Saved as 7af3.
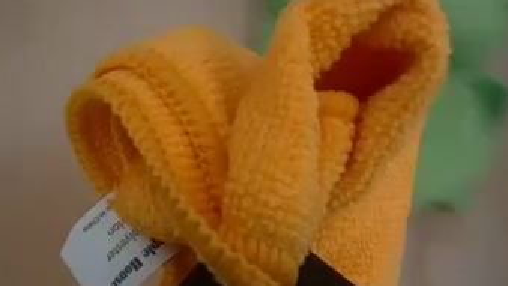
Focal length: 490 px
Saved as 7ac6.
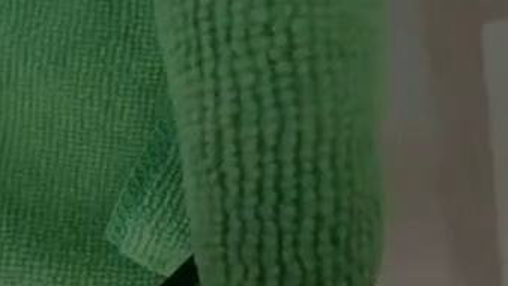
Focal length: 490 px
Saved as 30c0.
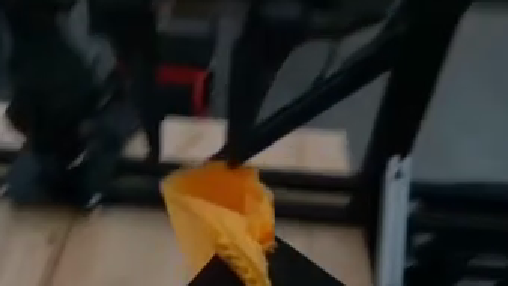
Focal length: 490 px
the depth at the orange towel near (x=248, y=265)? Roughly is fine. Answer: 3 inches.
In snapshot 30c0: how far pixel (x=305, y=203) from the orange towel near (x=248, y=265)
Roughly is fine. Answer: 20 inches.
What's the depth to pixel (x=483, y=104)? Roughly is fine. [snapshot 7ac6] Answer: 5 inches.
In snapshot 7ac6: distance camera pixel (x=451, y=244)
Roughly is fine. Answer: 5 inches.
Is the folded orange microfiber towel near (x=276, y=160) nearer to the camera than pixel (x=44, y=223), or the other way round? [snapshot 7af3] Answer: The folded orange microfiber towel near (x=276, y=160).
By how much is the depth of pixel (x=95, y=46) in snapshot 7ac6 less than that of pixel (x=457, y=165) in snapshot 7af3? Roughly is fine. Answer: 6 inches.
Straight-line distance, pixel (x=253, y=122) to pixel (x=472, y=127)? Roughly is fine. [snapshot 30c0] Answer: 88 inches.
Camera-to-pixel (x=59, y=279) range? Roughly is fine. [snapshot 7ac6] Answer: 5 inches.
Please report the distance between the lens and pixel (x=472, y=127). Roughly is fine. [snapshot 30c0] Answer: 89 inches.
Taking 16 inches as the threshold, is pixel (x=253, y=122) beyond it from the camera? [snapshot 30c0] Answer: No.
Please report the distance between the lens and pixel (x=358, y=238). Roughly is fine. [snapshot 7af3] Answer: 4 inches.
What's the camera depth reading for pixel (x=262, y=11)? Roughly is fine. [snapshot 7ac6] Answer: 3 inches.
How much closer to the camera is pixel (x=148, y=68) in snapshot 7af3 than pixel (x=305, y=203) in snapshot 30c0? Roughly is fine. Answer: 20 inches.
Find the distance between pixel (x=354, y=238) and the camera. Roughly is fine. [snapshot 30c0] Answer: 22 inches.
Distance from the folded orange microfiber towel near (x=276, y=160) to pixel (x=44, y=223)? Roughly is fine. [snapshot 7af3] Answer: 4 inches.
